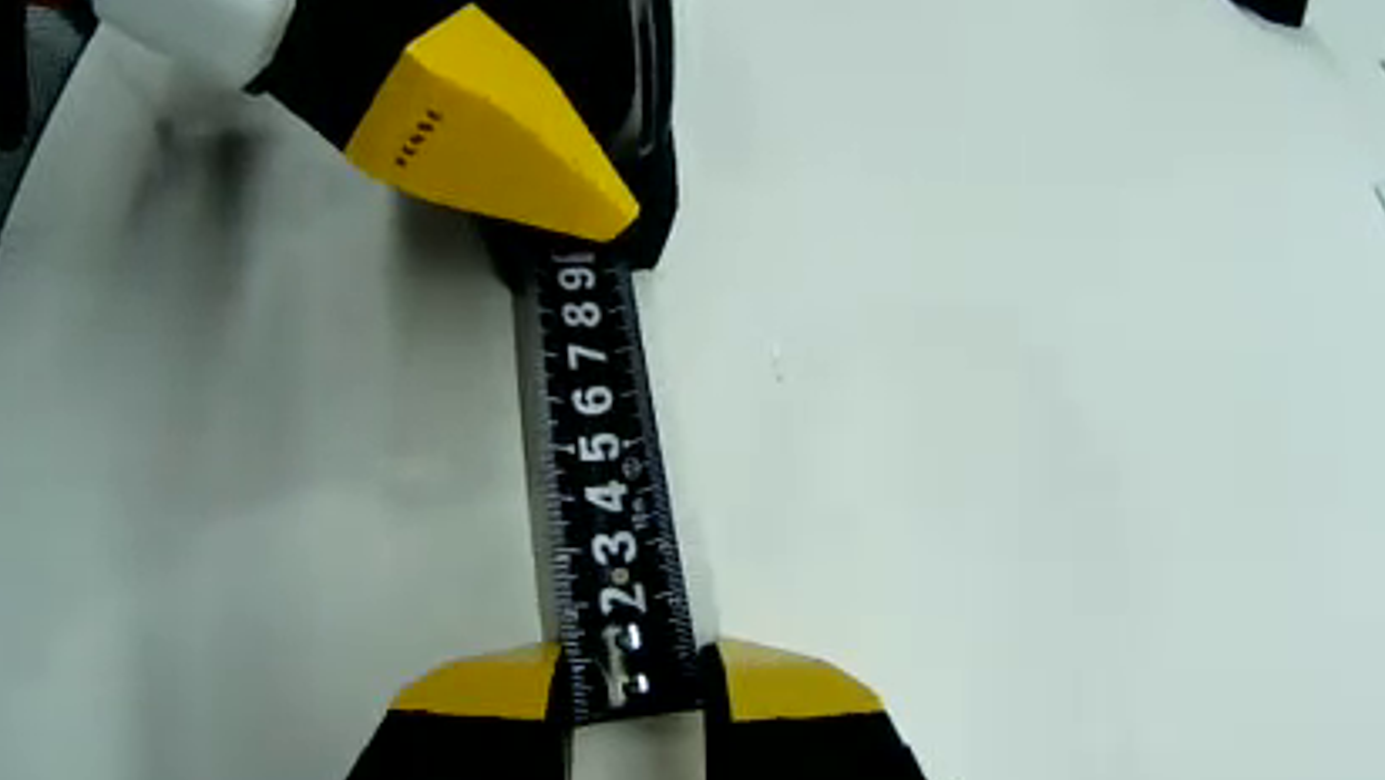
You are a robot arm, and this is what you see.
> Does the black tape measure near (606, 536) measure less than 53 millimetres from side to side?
yes
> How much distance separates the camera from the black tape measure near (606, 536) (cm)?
roughly 11.9 centimetres
